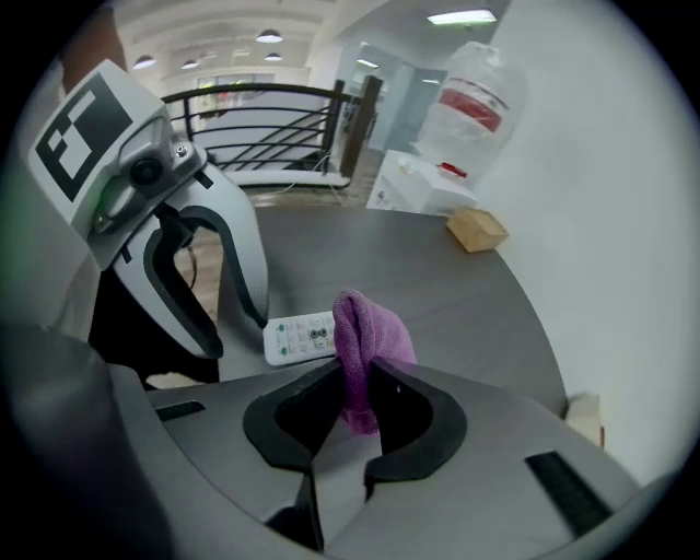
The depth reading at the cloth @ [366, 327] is 107 mm.
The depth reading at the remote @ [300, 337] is 175 mm.
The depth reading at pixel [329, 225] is 307 mm.
